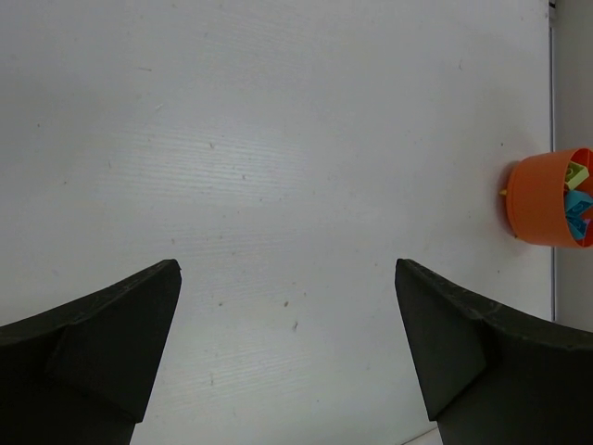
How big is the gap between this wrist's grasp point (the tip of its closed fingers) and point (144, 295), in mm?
55

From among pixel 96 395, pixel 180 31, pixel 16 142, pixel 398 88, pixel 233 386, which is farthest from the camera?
pixel 398 88

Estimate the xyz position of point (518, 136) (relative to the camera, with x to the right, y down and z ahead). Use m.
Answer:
(0.374, -0.155, 0.612)

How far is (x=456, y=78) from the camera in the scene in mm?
522

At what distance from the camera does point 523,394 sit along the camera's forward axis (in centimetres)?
6.6

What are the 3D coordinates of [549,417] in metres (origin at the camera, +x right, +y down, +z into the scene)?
(0.044, 0.033, 0.063)

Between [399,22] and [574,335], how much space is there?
0.491m

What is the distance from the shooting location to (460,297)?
0.099 m

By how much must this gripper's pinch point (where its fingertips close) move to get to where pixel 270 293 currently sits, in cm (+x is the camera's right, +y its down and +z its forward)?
(-2.4, 5.0, 21.9)

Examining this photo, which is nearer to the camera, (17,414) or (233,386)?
(17,414)

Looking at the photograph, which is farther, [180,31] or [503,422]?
[180,31]

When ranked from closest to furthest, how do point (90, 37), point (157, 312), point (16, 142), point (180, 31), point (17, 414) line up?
point (17, 414)
point (157, 312)
point (16, 142)
point (90, 37)
point (180, 31)

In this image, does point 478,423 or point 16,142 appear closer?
point 478,423

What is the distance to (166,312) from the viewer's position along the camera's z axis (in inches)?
5.43

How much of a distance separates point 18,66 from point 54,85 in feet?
0.075

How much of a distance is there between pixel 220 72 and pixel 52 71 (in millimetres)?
135

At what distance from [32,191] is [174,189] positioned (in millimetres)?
103

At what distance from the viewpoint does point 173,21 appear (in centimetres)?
31.7

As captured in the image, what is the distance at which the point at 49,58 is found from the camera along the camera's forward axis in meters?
0.270

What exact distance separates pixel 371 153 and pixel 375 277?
15.0 cm

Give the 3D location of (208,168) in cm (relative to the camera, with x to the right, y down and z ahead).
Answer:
(-8.3, -5.5, 33.4)

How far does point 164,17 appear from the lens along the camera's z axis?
0.313 m

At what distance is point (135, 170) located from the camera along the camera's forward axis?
0.302 m

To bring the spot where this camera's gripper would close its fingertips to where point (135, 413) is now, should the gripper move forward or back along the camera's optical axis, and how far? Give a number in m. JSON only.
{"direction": "back", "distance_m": 0.038}

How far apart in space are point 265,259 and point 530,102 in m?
0.574

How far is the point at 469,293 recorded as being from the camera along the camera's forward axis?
10.2cm

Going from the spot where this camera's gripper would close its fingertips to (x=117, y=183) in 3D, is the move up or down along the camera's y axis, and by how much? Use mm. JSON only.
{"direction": "up", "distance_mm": 53}
